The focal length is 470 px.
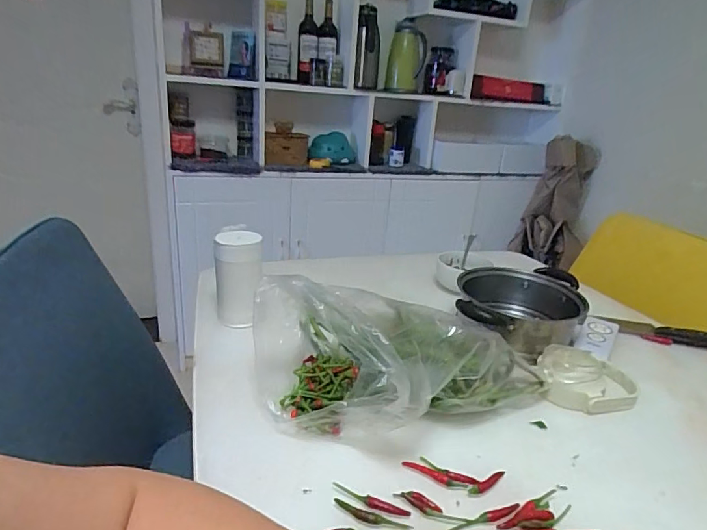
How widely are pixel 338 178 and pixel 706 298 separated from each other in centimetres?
124.2

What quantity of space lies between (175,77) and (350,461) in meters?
1.310

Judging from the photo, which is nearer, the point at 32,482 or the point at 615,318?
the point at 32,482

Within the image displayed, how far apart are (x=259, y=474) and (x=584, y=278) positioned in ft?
2.515

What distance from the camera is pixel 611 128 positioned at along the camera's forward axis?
5.775 feet

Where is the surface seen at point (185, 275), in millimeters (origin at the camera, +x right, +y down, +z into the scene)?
(-657, 40, 1859)

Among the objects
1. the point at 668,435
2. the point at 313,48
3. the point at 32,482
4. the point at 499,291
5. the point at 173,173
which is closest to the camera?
the point at 32,482

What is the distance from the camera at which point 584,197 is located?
1856 millimetres

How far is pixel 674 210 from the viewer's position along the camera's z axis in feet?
5.037

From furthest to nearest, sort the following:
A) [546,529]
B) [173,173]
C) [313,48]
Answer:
[313,48] → [173,173] → [546,529]

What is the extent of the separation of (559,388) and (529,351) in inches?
3.44

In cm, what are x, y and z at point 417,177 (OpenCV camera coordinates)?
(25.3, -34.7, 187.4)

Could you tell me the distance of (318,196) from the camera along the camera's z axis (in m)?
1.738

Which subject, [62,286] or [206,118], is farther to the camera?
[206,118]

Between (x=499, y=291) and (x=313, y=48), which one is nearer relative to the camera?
(x=499, y=291)

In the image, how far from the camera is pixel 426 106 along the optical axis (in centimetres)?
178.9

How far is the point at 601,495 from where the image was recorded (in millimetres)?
458

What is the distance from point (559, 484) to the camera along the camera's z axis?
18.27 inches

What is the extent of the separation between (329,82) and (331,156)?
0.268 m

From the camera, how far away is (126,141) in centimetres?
174.2

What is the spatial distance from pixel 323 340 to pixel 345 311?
5.42 inches

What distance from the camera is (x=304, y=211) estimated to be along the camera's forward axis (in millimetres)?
1727

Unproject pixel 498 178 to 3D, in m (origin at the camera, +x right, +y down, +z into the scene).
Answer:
(0.592, -0.352, 1.921)
